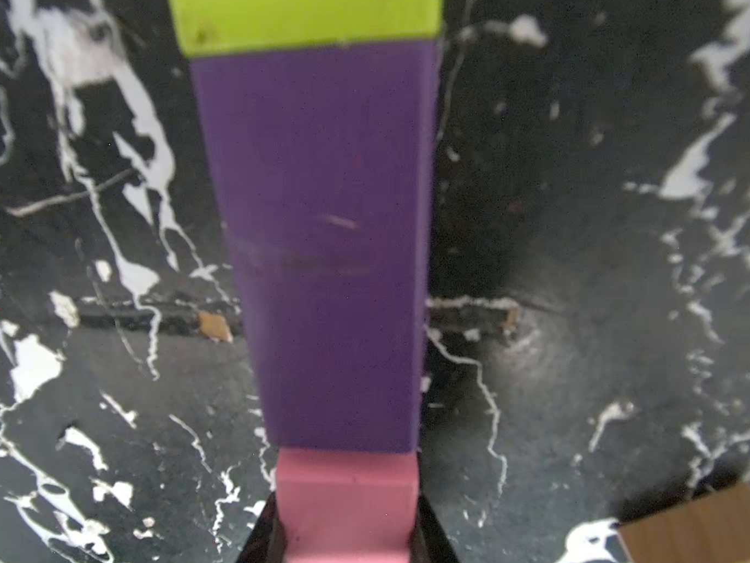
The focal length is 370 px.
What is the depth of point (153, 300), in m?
0.075
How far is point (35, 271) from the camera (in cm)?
7.5
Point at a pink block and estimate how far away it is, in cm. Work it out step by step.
Pixel: (345, 496)
Opposite edges: (285, 535), (409, 535)
Apparent span = 409 - 285 = 124 px
Physical span ≈ 2.6 cm
Depth = focal length * physical span / apparent span = 370 * 2.6 / 124 = 7.8 cm
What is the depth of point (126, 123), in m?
0.061
